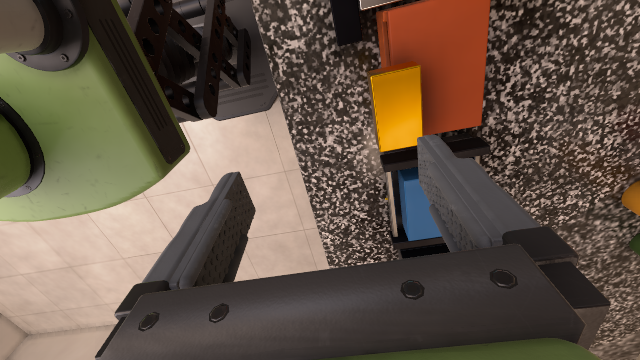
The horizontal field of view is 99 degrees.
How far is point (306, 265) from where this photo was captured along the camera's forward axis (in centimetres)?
186.8

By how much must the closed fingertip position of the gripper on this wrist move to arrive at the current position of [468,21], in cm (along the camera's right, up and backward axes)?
(14.1, 15.4, -11.9)

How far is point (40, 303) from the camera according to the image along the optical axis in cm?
215.7

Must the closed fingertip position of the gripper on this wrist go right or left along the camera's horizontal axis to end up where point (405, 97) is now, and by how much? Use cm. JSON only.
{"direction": "right", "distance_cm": 8.1}

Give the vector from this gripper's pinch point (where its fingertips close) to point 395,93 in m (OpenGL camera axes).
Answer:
(0.071, 0.085, -0.126)

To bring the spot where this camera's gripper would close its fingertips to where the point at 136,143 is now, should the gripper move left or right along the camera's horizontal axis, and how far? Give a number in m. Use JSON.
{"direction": "left", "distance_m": 0.197}

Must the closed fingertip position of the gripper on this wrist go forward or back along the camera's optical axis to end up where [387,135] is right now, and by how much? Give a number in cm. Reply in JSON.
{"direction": "forward", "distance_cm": 14.9}

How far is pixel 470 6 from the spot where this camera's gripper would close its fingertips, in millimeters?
243

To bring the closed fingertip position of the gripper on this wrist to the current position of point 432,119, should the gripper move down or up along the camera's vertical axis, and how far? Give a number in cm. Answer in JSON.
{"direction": "up", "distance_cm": 6.9}

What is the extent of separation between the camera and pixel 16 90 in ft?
0.868

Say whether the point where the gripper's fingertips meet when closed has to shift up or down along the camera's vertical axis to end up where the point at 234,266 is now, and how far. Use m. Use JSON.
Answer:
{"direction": "down", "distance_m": 0.040}

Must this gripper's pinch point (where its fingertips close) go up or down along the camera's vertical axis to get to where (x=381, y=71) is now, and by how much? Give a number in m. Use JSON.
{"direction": "up", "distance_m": 0.107}

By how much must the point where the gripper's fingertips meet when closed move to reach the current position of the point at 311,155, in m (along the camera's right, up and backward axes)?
(-0.018, 0.035, -0.267)

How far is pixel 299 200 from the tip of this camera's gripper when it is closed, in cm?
145.1

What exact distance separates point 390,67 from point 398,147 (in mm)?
84

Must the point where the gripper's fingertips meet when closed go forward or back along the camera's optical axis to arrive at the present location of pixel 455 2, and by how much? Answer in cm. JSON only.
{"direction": "forward", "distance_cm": 11.2}

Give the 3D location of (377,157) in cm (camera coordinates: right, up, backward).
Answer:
(8.7, 3.4, -41.9)

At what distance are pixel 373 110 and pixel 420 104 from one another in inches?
1.87

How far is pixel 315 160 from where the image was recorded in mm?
424

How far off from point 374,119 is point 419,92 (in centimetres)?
5.2
